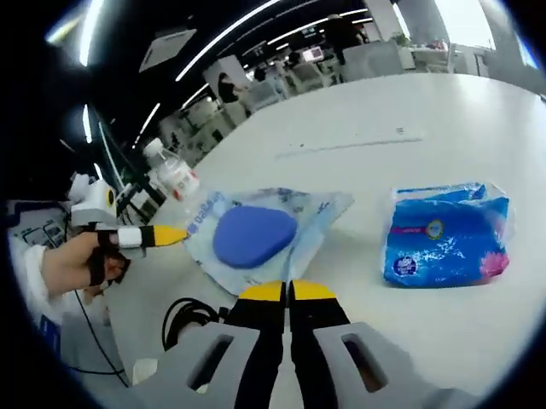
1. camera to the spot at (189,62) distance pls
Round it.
319 cm
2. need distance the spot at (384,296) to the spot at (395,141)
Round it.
23 cm
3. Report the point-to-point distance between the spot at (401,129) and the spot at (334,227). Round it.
23 cm
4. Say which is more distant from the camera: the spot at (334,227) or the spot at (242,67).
the spot at (242,67)
